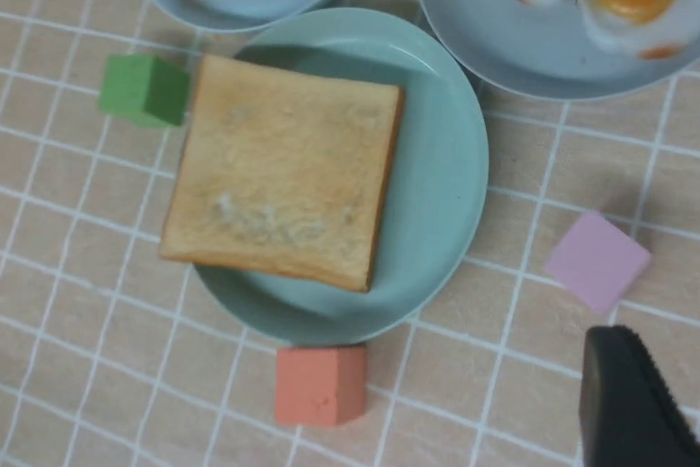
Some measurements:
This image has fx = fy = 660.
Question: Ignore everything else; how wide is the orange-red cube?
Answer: 1.8 inches.

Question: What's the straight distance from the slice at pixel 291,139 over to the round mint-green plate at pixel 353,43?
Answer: 2.8 inches.

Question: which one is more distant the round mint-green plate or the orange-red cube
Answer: The round mint-green plate.

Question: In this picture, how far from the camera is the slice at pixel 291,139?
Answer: 14.2 inches.

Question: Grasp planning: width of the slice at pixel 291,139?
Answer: 4.5 inches.

